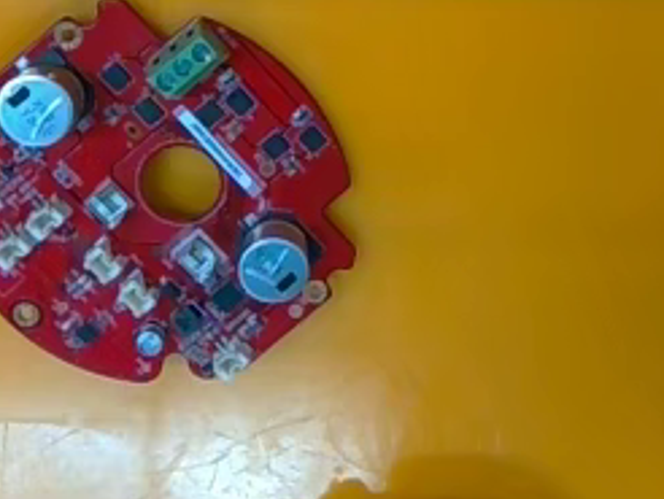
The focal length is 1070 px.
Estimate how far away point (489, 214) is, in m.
0.266
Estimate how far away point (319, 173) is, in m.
0.257
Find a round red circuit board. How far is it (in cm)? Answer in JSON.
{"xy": [76, 249], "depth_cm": 25.2}
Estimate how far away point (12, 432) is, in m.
0.285
